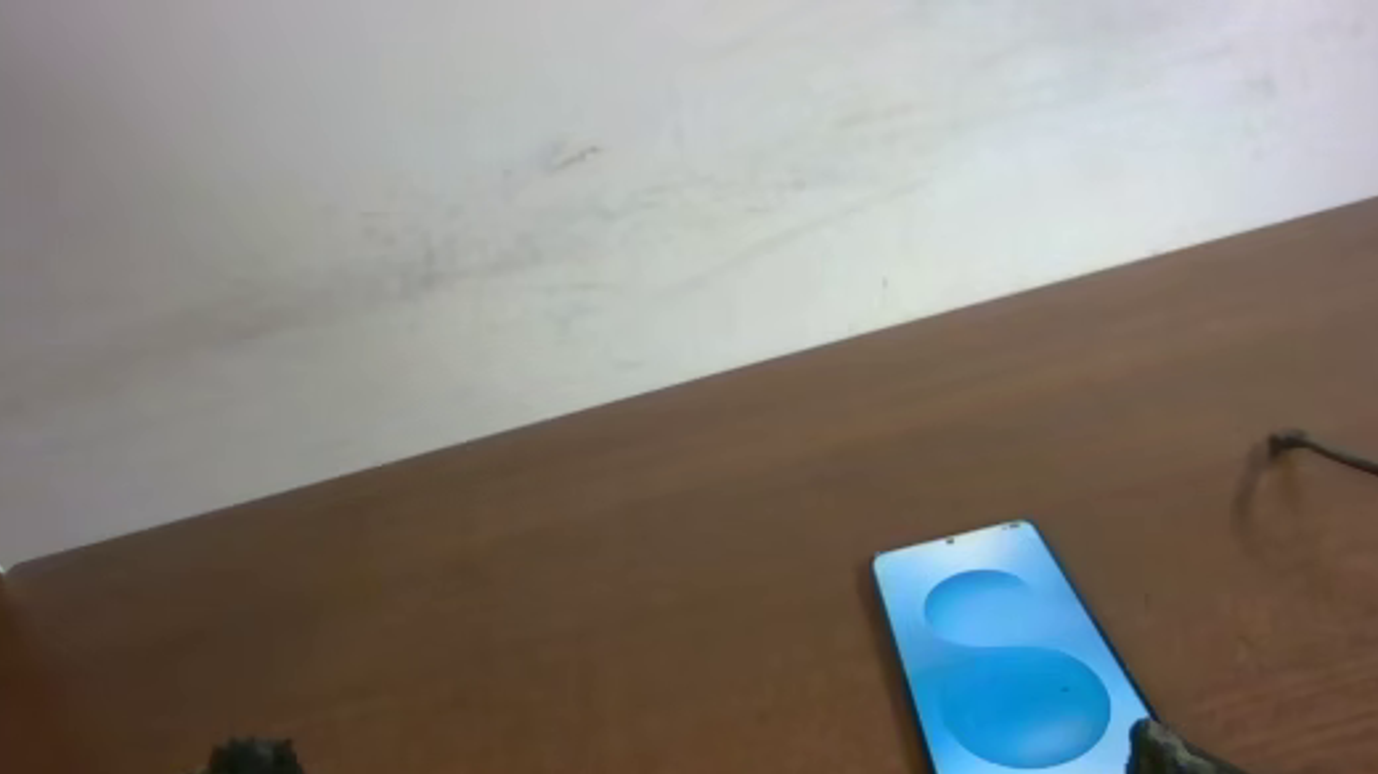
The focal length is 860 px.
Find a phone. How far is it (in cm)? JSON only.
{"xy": [1029, 706], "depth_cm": 29.7}
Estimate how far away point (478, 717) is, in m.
0.38
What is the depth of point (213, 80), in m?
0.52
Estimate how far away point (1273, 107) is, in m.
0.57
